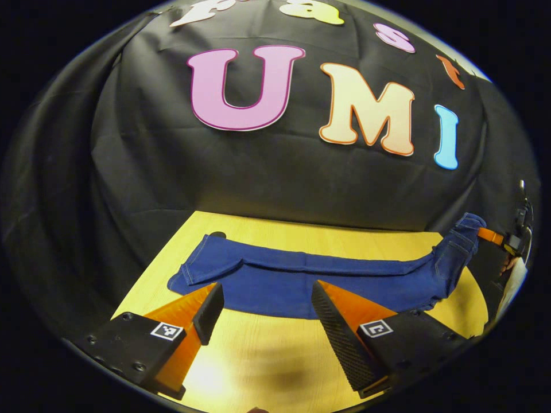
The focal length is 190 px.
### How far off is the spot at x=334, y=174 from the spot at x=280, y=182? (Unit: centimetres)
16.2

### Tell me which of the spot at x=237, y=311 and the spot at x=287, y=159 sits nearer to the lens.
spot at x=237, y=311

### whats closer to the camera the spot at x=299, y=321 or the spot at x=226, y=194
spot at x=299, y=321

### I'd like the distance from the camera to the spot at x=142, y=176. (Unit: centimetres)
51.4

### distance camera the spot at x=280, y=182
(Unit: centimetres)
53.0

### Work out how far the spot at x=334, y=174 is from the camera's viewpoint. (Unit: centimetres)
50.7

